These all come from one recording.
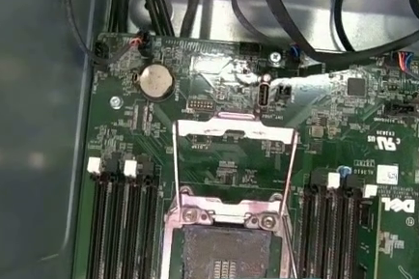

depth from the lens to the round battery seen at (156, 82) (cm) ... 23.0
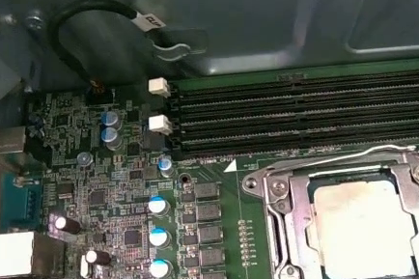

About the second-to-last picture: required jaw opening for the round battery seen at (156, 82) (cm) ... 2.0
